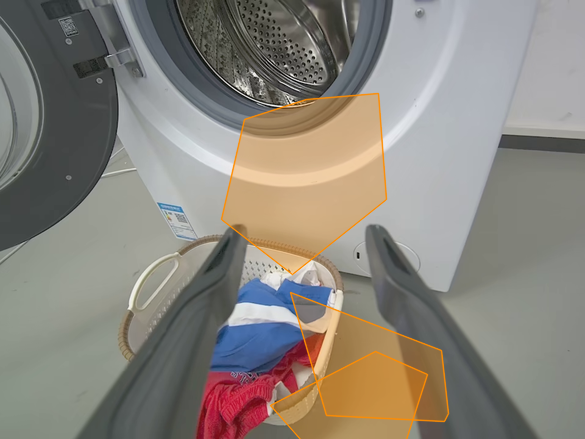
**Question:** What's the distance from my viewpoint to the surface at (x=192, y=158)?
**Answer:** approx. 52.4 cm

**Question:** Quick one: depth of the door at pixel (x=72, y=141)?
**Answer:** approx. 43.7 cm

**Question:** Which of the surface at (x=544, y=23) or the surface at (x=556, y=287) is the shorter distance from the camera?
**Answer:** the surface at (x=556, y=287)

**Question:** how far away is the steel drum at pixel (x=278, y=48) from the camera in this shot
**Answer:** approx. 71.4 cm

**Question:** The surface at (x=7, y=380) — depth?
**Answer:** approx. 55.7 cm

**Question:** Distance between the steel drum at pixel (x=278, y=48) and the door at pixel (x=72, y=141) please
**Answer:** approx. 49.5 cm

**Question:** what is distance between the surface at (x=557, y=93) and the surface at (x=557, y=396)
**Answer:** approx. 74.6 cm

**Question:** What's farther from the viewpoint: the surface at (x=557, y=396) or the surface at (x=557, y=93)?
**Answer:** the surface at (x=557, y=93)

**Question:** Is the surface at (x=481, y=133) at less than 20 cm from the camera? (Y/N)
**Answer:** N

